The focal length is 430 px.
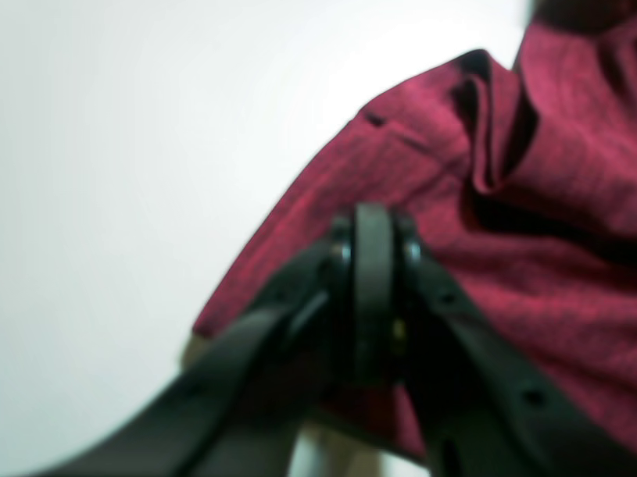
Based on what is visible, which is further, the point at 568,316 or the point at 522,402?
the point at 568,316

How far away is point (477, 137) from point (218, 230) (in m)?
0.093

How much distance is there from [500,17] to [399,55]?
0.154 feet

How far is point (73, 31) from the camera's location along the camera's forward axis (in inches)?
6.54

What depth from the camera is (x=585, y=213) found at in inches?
4.96

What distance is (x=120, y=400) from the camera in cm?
13.6

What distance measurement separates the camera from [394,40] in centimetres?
16.8

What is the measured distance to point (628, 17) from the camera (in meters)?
0.149

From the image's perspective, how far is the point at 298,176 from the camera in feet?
0.474

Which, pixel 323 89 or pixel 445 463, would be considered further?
pixel 323 89

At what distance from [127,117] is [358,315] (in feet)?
0.375

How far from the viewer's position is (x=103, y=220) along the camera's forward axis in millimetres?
150

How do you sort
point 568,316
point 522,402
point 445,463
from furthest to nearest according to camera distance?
point 568,316 → point 445,463 → point 522,402

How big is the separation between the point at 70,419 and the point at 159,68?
12.2 cm

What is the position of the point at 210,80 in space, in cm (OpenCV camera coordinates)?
(-3.8, -5.7, 16.3)

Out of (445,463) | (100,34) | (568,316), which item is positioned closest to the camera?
(445,463)

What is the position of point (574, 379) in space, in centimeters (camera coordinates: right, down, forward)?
(8.4, 4.6, 12.8)

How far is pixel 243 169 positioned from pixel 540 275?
110 mm

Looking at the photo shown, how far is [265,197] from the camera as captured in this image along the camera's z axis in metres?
0.152

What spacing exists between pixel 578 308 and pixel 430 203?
6.0cm

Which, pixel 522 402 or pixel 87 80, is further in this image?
pixel 87 80

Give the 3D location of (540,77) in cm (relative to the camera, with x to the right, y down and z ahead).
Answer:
(8.1, -5.8, 14.9)

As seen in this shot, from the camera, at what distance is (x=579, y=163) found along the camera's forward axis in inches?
4.86
